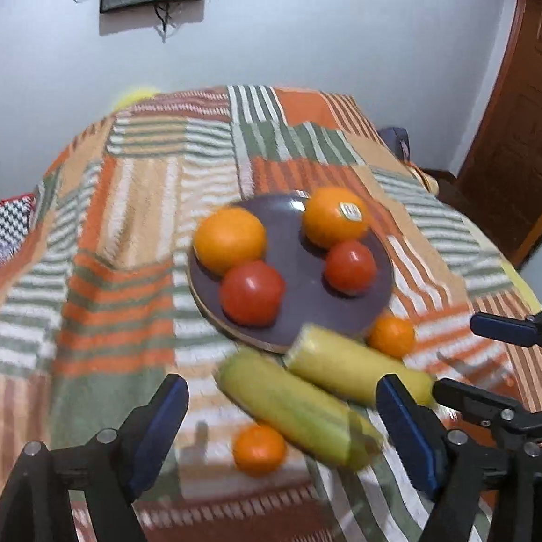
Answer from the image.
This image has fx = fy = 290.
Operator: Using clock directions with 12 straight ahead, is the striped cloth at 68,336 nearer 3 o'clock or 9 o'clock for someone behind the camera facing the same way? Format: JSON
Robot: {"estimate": "9 o'clock"}
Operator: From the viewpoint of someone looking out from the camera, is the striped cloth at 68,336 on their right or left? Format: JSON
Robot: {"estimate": "left"}
